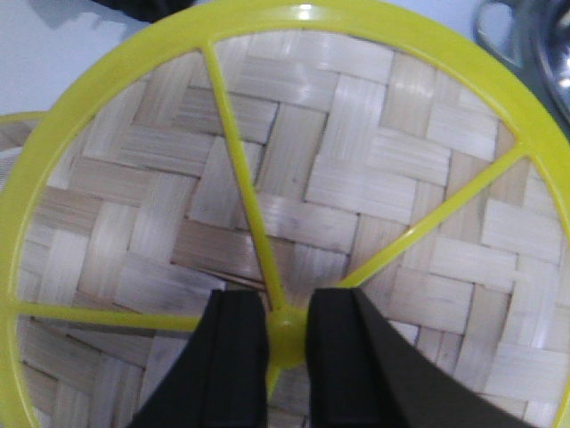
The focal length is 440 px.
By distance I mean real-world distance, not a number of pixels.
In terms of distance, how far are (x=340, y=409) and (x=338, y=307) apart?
3.2cm

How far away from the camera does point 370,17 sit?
0.162 m

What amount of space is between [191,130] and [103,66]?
3.9 cm

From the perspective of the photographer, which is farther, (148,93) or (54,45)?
(54,45)

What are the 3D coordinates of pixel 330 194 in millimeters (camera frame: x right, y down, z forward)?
(16, -3, 144)

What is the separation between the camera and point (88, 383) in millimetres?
131

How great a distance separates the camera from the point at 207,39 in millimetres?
155

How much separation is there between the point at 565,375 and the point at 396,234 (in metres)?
0.072

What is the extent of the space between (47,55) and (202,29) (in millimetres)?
373

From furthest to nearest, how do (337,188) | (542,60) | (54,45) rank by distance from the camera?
(54,45)
(542,60)
(337,188)

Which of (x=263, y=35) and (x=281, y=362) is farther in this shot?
(x=263, y=35)

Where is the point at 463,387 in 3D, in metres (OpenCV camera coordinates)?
(0.032, 0.032, 0.078)

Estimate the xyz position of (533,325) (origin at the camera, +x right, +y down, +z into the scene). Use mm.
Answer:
(82, 40, 144)

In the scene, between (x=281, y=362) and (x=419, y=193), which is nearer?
(x=281, y=362)

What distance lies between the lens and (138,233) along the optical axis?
140 mm

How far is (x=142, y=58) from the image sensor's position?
154 millimetres

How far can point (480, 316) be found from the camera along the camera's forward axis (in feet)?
0.468

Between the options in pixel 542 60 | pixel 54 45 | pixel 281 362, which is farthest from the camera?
pixel 54 45

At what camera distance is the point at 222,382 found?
0.267ft

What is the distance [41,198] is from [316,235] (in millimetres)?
91

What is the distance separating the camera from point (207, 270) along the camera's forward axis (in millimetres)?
136

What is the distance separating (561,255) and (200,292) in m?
0.126

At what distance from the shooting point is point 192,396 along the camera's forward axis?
7.8cm
